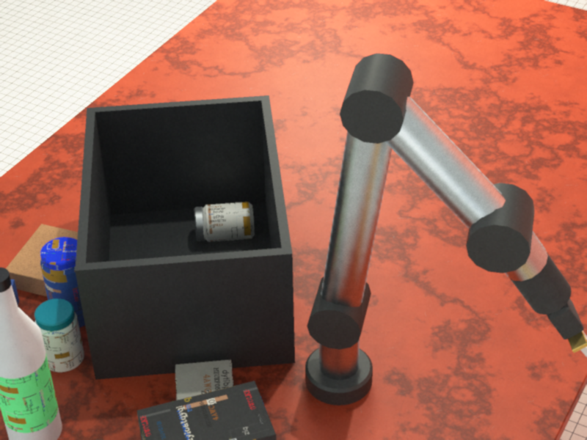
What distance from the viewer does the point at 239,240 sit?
1961 mm

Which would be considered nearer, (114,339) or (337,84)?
(114,339)

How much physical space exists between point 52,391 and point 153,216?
1.615 feet

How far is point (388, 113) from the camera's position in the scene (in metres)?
1.342

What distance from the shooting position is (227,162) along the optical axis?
1974 mm

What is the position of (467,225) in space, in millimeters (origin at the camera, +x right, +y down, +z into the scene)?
(211, 7, 1397)

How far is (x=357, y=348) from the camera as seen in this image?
1.653 m

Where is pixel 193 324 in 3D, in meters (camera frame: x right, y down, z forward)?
(-0.145, 0.151, 1.673)

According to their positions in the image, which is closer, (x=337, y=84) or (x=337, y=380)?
(x=337, y=380)

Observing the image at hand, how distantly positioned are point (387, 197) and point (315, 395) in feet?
1.608

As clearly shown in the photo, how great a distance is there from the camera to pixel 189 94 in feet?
7.598

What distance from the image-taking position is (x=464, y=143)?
7.121 feet

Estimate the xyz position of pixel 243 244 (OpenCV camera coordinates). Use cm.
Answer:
(-8.5, 4.2, 195.3)

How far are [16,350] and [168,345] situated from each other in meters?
0.262

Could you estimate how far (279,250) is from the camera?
161.1cm

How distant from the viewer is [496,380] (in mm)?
1711

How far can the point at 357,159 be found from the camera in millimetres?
1412

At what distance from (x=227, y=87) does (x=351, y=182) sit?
0.944 meters

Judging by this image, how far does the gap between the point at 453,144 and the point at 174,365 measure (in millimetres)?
589

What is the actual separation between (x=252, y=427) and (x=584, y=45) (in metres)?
1.269
